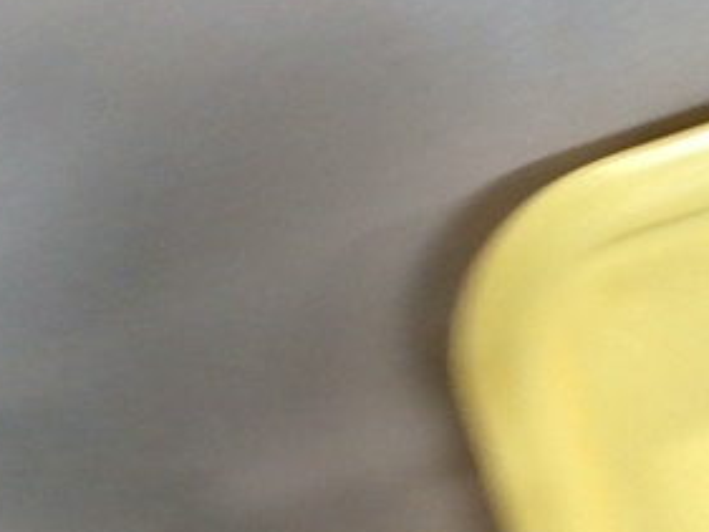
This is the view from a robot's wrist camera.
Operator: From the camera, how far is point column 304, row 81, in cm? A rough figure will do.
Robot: 20 cm
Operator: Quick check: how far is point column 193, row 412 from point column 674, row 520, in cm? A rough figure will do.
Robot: 12 cm
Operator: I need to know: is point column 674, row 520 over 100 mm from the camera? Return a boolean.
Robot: True
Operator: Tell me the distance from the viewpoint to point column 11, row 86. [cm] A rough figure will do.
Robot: 21 cm
